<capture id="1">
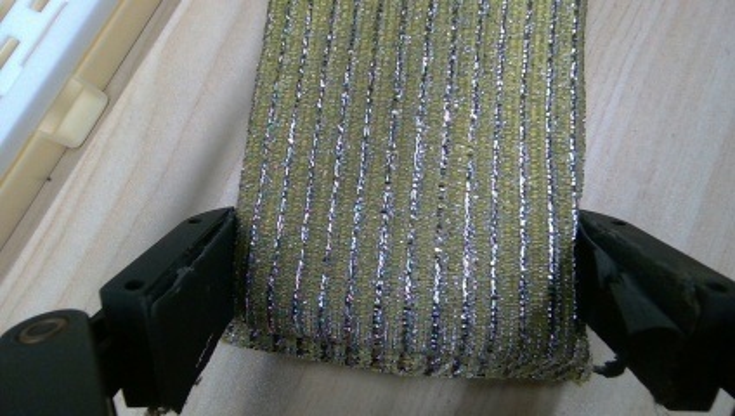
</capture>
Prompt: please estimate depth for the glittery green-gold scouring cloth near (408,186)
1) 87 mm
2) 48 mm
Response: 1)

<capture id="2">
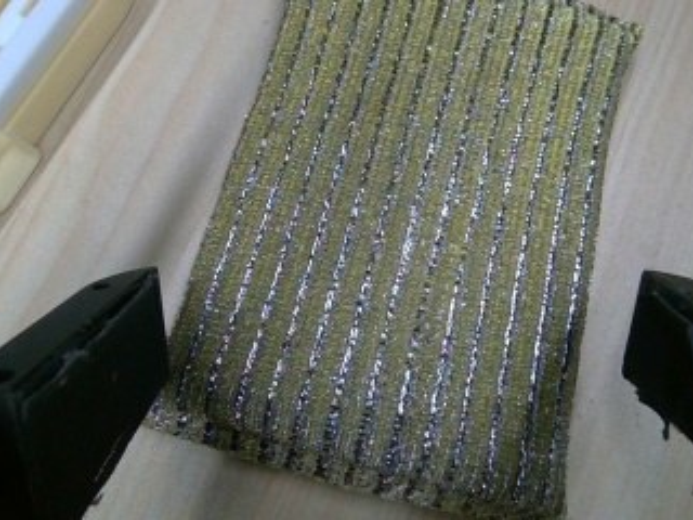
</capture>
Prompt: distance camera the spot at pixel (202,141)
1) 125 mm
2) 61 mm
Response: 1)

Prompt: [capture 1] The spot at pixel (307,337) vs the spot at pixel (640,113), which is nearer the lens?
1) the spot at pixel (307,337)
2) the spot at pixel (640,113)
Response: 1)

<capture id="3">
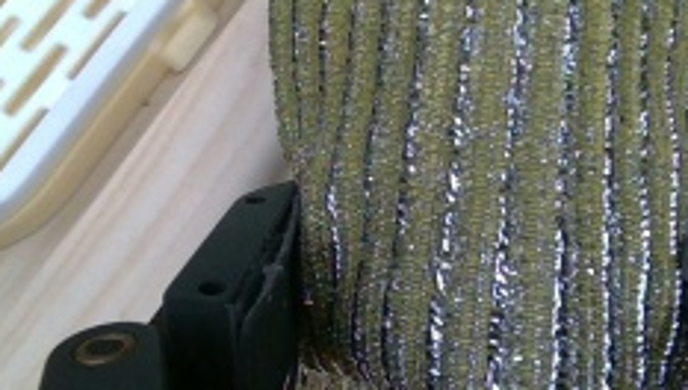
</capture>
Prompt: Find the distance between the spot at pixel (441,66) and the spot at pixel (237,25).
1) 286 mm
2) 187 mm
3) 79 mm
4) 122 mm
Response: 4)

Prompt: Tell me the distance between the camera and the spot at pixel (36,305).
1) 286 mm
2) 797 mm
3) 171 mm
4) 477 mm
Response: 3)

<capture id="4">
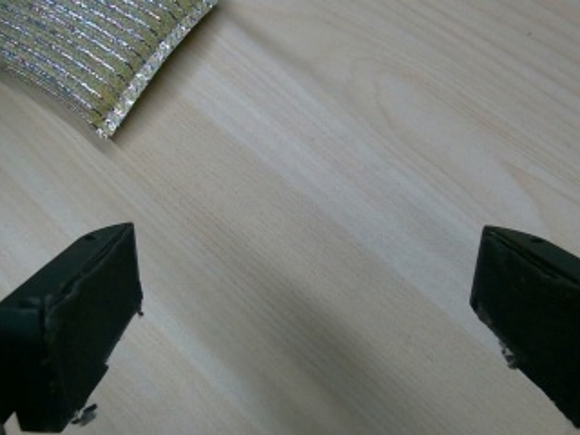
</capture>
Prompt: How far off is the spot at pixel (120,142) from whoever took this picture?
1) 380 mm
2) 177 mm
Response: 2)

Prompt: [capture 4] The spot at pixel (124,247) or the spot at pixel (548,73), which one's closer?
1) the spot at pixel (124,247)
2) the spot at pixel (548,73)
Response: 1)

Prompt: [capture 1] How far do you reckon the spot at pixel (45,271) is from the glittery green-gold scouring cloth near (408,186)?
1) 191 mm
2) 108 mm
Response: 2)

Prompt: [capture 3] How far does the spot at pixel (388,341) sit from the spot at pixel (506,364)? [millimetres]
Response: 15 mm

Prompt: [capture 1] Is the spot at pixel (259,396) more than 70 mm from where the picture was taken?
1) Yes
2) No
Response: 1)

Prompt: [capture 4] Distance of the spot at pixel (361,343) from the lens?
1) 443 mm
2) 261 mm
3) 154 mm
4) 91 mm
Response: 3)

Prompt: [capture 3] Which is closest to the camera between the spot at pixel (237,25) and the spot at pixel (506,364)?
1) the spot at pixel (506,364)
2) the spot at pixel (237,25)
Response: 1)

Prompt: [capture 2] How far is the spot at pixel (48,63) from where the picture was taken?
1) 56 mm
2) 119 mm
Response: 2)

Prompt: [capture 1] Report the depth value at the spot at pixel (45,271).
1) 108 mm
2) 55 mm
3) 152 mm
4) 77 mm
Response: 1)

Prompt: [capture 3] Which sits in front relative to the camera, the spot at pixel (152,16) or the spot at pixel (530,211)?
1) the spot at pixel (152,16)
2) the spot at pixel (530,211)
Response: 2)

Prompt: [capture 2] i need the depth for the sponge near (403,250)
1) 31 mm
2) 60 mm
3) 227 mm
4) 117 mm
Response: 4)

